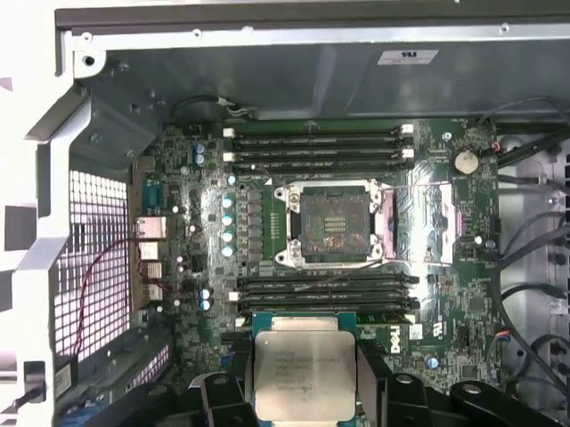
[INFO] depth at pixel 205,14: 0.157 m
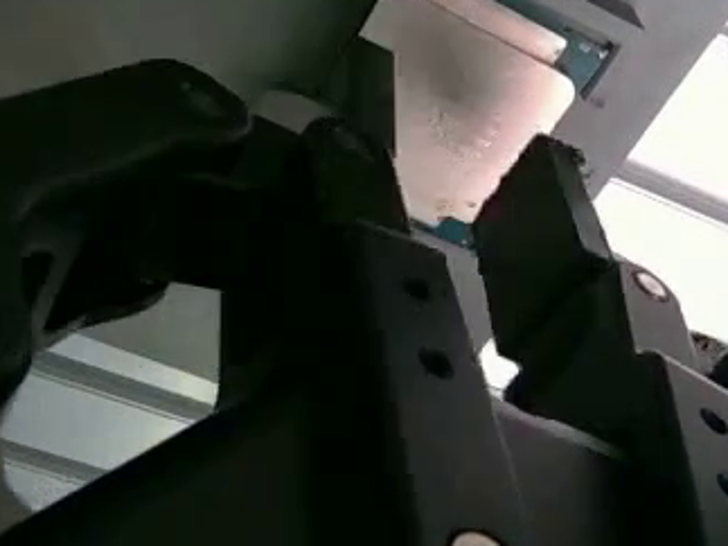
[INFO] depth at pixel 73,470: 0.272 m
